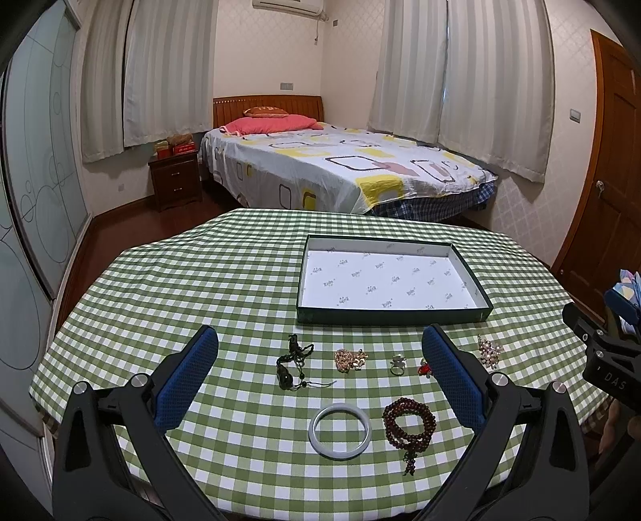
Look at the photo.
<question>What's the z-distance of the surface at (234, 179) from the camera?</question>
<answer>153 cm</answer>
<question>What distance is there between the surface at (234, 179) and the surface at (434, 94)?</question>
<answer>166 cm</answer>
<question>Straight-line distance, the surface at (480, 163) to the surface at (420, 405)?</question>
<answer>186 cm</answer>
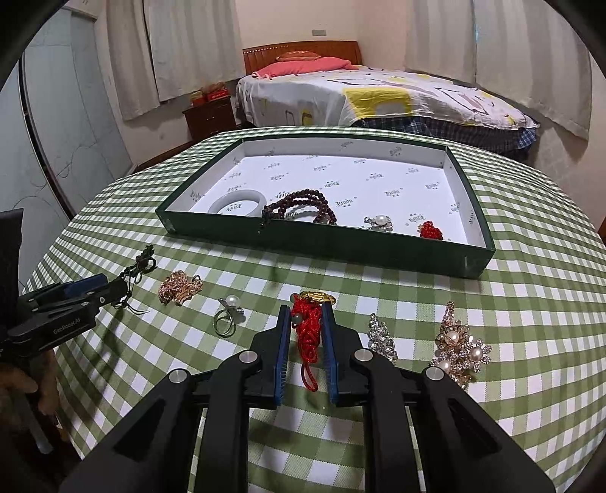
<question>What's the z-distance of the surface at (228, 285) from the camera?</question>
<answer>18 cm</answer>
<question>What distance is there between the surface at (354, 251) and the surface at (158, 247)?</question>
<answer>21 cm</answer>
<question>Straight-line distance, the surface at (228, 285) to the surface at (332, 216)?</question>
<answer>11 cm</answer>
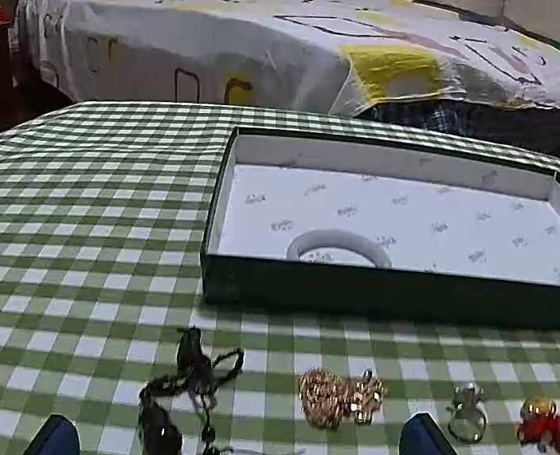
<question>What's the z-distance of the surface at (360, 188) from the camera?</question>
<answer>42 cm</answer>
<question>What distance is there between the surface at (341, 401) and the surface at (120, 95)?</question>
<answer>120 cm</answer>
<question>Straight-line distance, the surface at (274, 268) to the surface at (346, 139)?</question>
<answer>22 cm</answer>
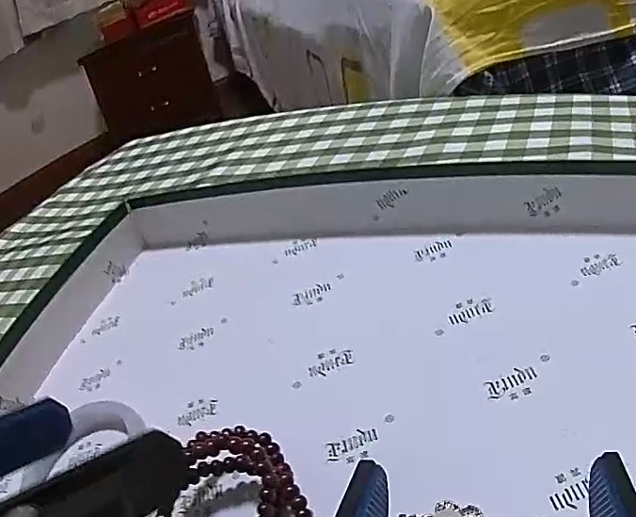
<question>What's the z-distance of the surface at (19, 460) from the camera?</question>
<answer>17 cm</answer>
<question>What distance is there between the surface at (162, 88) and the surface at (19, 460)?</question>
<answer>212 cm</answer>
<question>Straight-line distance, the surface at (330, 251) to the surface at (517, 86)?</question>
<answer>30 cm</answer>
